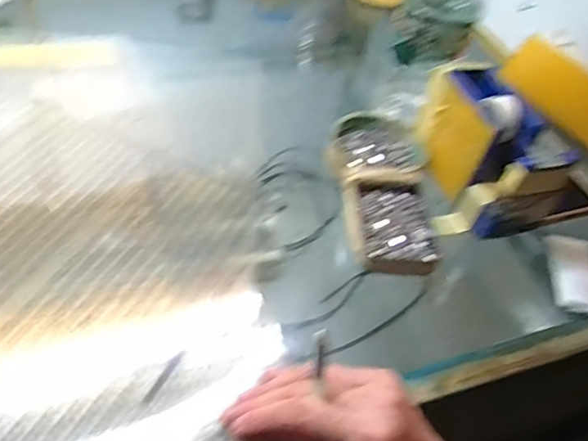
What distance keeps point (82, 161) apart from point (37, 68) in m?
0.14

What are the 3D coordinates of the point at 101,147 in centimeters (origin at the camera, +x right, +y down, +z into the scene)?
(-16.5, -6.1, 48.7)

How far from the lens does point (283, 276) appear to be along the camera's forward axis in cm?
63.9

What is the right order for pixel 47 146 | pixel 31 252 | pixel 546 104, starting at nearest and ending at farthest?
pixel 31 252
pixel 47 146
pixel 546 104

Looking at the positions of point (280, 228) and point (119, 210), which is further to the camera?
point (280, 228)

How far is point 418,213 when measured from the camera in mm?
471

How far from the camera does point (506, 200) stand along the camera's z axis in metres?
0.45

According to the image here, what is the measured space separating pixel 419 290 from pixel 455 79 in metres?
0.25

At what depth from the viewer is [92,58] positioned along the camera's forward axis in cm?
55.8

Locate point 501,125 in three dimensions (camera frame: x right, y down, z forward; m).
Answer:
(0.152, -0.068, 0.456)

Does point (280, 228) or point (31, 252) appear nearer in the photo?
point (31, 252)

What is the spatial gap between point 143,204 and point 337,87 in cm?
64.0

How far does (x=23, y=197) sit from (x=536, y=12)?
0.57 metres

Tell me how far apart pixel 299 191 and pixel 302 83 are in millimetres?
282

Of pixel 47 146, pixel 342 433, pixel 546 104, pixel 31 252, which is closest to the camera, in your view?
pixel 342 433

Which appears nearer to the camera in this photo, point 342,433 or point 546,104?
point 342,433

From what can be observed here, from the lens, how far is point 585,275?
1.509 feet

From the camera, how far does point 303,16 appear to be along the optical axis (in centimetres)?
88.5

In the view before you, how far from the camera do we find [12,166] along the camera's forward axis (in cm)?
45.7

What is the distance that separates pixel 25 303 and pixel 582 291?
40.2 cm

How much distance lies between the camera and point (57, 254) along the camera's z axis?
400 mm

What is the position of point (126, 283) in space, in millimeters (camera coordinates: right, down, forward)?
(-117, 44, 390)

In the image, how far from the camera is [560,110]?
2.180 feet
